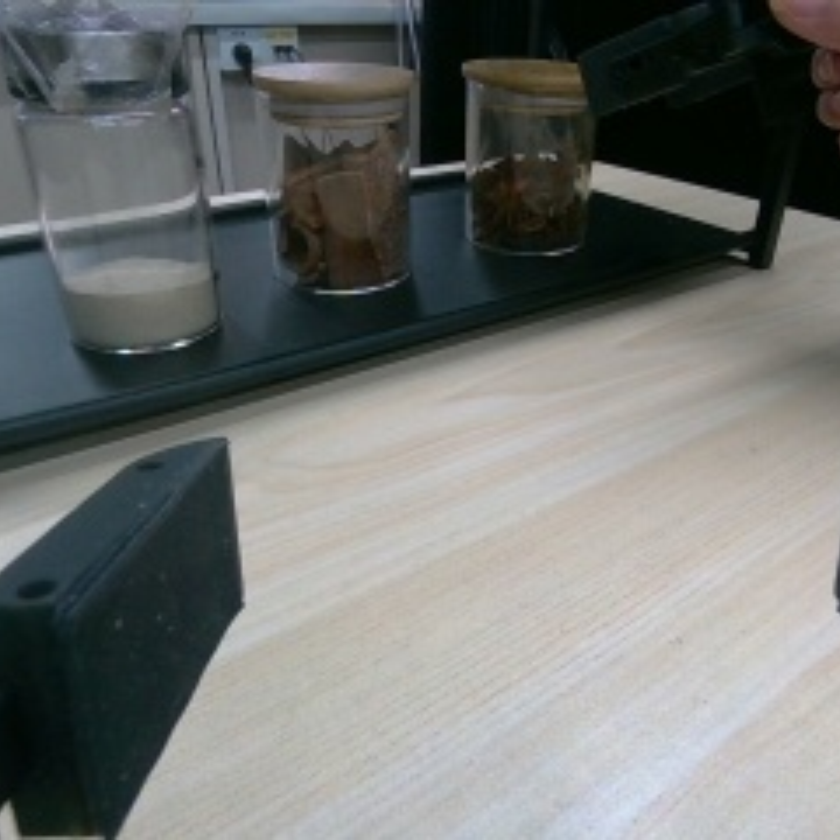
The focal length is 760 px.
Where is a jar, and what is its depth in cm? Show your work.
Pixel: (334, 106)
Edge pixels: (271, 178), (407, 178)
Size in the image = 407 - 271 = 136 px
True size ≈ 5.7 cm
Depth = focal length × true size / size in the image = 760 × 5.7 / 136 = 31.9 cm
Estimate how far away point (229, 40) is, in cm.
155.0
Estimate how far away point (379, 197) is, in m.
0.322
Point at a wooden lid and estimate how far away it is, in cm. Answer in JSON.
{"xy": [533, 78], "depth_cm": 34.3}
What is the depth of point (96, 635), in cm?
6.5
